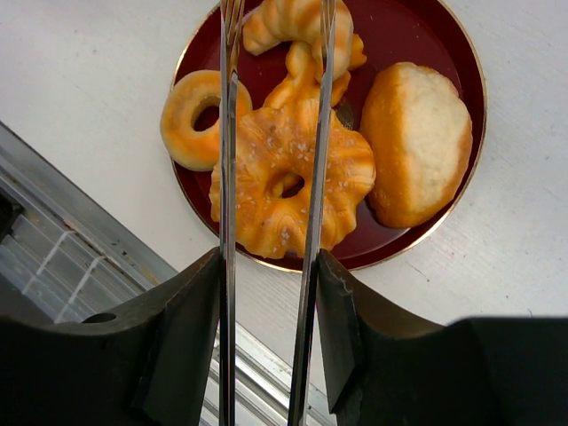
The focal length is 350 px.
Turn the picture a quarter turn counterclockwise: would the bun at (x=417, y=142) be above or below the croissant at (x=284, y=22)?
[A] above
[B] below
A
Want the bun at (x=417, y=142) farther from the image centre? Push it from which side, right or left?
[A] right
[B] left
B
